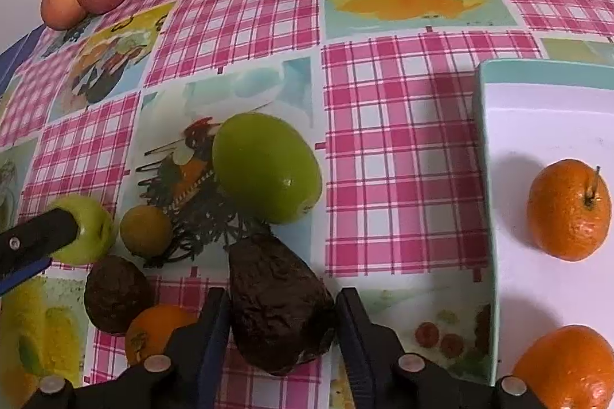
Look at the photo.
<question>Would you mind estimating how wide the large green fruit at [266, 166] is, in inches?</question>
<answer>Around 1.9 in.</answer>
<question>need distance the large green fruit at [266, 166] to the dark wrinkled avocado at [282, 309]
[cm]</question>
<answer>Around 5.2 cm.</answer>
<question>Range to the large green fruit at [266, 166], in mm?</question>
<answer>Around 128 mm.</answer>
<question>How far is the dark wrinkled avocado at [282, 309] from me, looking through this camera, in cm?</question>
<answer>Around 10.6 cm.</answer>
